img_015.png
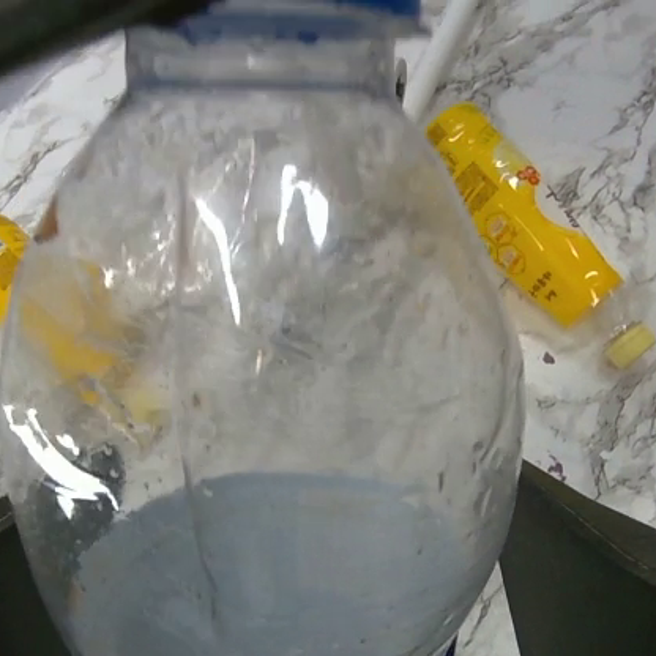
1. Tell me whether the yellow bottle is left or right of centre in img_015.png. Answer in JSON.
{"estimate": "right"}
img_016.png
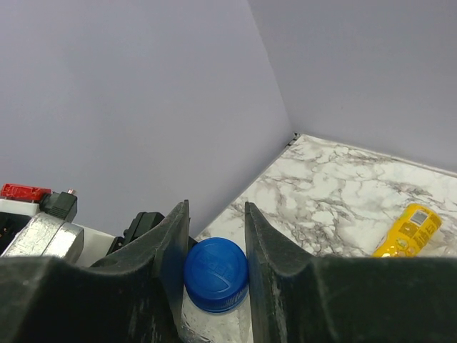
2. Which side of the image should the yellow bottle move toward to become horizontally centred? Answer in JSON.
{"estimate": "left"}
